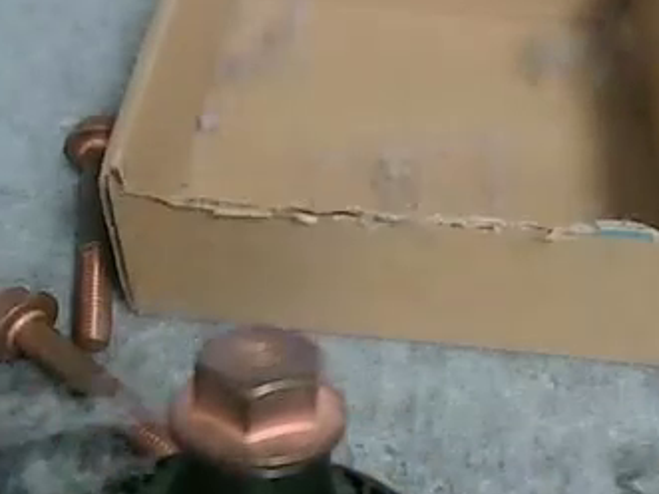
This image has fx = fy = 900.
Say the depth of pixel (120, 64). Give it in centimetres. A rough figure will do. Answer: About 34 centimetres
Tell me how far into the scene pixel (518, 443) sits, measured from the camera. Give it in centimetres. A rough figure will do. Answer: About 23 centimetres
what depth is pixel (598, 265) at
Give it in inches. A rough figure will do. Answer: About 8 inches
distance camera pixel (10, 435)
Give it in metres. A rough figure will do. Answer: About 0.22 metres
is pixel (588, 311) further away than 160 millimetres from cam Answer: Yes
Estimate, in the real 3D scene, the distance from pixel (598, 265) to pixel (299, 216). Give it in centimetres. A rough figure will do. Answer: About 7 centimetres
